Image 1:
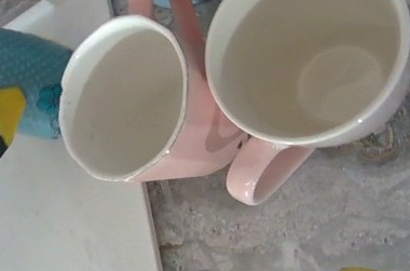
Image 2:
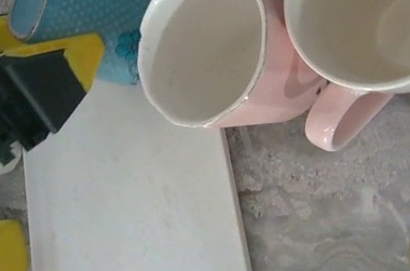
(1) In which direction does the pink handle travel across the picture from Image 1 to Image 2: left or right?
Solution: Right.
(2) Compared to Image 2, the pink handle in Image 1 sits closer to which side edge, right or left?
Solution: Left.
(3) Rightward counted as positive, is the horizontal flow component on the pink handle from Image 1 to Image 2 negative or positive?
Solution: Positive.
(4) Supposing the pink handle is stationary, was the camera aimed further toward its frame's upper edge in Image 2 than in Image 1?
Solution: No.
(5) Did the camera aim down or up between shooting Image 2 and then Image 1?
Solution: Up.
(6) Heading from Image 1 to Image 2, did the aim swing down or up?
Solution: Down.
